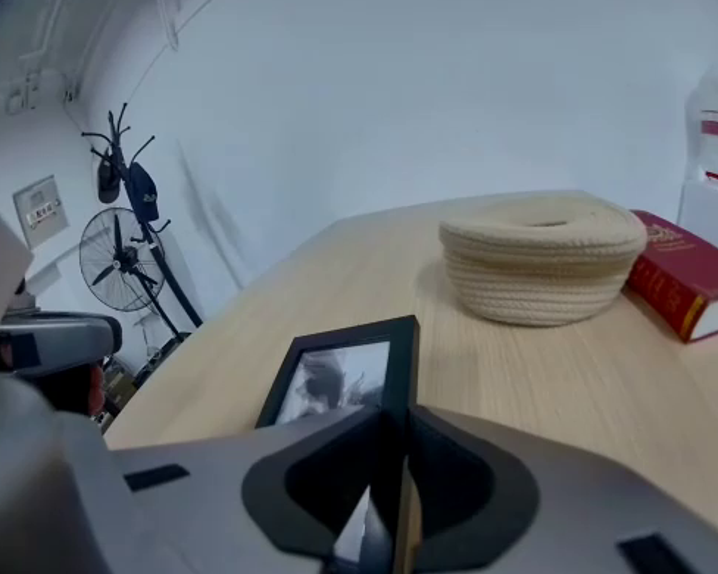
Query: How far back from the lens is the surface at (271, 418)? [centimeters]
Result: 12.6cm.
Query: Tell which is farther away: the surface at (417, 94) or the surface at (496, 314).
Result: The surface at (417, 94).
Query: Which of the surface at (234, 302) or the surface at (271, 249) is the shorter distance from the camera?
Result: The surface at (234, 302).
Query: Please report the distance between the lens and the surface at (243, 180). [centimeters]
Result: 102.3cm.
Query: For this image, determine the depth of the surface at (596, 331). [centimeters]
Result: 13.1cm.
Query: how far the surface at (596, 331) from the surface at (417, 94)
[centimeters]
Result: 86.5cm.
